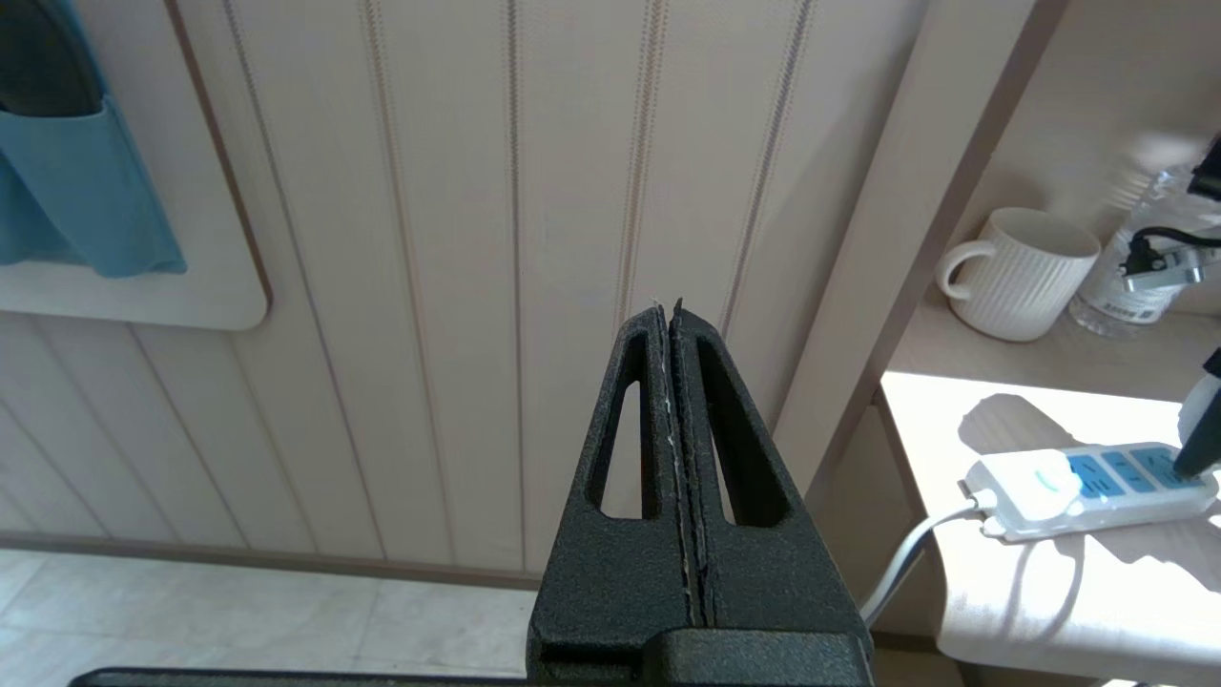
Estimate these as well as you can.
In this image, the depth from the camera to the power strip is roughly forty centimetres.
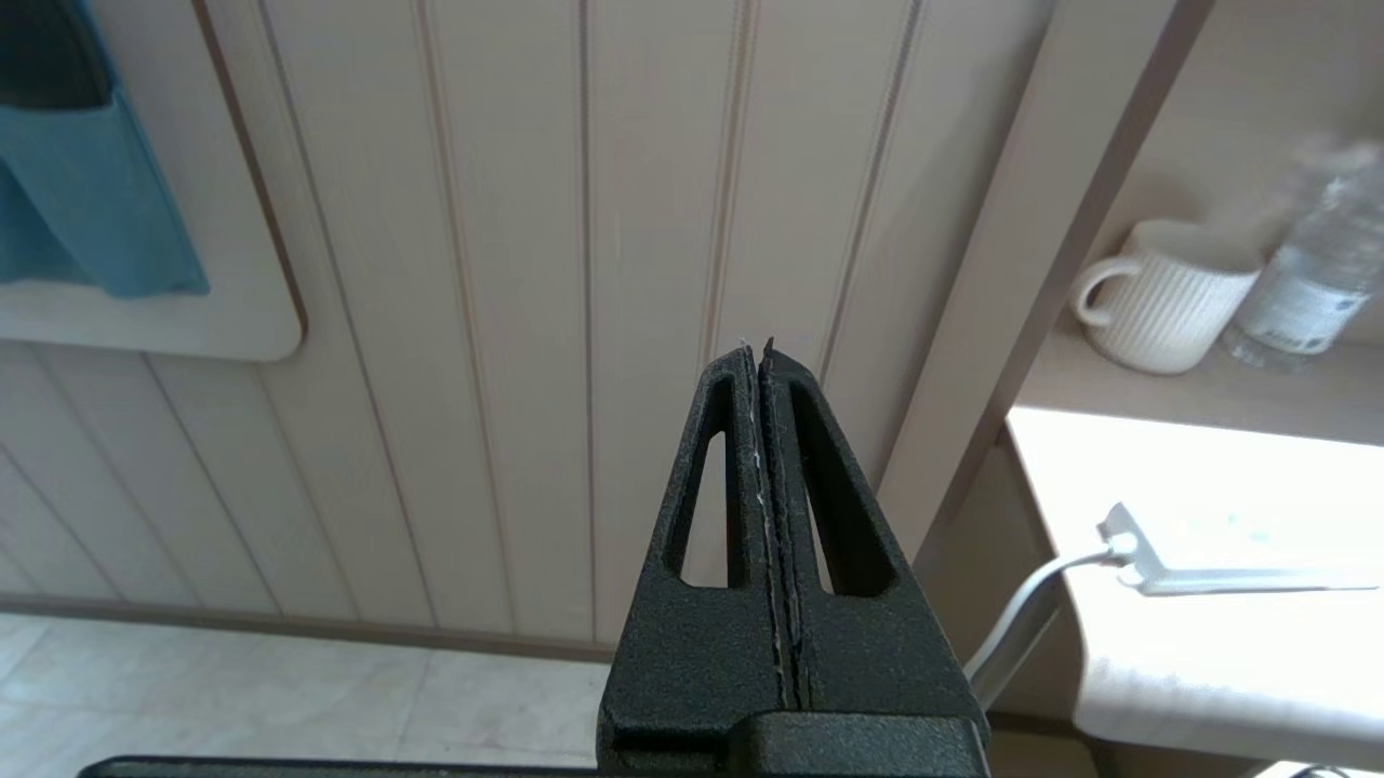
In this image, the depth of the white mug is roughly fifty centimetres.
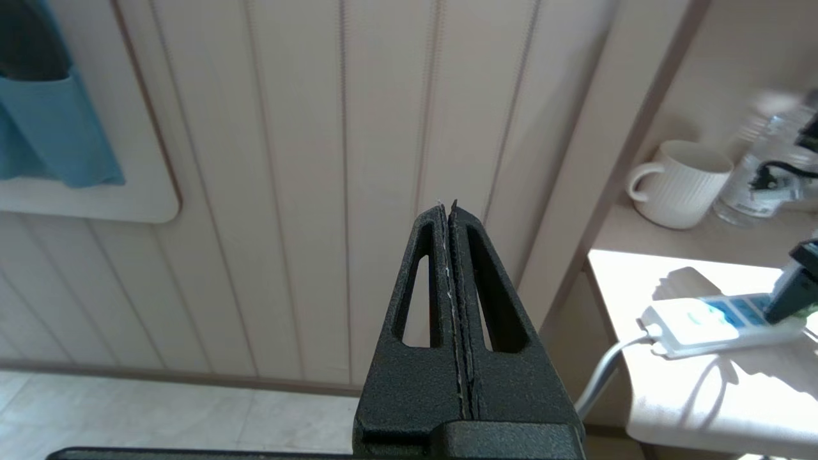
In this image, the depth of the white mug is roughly fifty-two centimetres.
